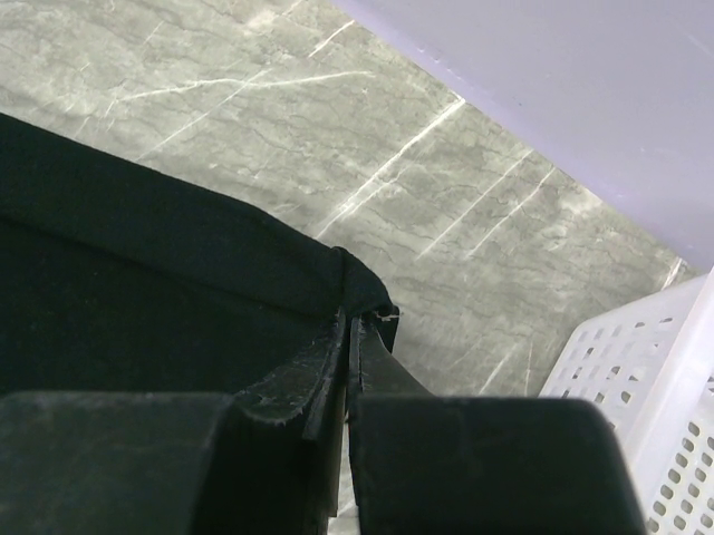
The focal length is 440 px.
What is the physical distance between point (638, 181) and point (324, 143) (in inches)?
6.53

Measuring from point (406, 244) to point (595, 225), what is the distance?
0.371 ft

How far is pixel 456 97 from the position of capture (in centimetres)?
22.9

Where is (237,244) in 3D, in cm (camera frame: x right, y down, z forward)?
(-5.7, -0.9, 19.5)

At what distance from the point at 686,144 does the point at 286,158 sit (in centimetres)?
18.3

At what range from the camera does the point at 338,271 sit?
0.201m

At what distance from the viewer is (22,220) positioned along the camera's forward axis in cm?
17.9

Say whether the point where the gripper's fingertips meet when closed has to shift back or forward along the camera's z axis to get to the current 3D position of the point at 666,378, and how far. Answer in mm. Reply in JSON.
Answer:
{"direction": "back", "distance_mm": 29}

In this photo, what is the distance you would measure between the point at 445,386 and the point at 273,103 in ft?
0.519

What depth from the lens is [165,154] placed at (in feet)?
0.626

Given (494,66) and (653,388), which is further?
(494,66)

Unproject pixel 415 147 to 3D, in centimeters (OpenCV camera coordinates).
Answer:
(2.5, -5.9, 22.1)

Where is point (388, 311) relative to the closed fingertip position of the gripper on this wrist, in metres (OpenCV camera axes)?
(0.016, 0.003, 0.056)

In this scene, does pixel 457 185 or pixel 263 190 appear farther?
pixel 457 185

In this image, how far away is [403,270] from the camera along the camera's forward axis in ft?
0.701

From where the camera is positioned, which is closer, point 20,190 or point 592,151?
point 20,190

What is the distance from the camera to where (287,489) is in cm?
5.6

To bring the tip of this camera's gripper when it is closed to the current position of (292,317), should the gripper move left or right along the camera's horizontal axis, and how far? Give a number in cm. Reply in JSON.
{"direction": "left", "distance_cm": 2.8}

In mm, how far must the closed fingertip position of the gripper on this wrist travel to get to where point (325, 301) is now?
53

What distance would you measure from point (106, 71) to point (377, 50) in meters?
0.125

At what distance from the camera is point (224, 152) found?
197 mm

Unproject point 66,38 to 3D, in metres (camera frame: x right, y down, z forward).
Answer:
(-0.127, -0.097, 0.185)

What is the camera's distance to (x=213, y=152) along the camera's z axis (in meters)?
0.196

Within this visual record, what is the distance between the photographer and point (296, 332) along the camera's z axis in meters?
0.199

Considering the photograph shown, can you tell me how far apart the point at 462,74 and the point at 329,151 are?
0.084 meters

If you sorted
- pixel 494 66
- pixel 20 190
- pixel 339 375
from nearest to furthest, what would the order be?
pixel 339 375 < pixel 20 190 < pixel 494 66

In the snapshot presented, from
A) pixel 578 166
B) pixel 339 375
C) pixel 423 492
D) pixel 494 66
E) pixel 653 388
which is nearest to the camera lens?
pixel 423 492
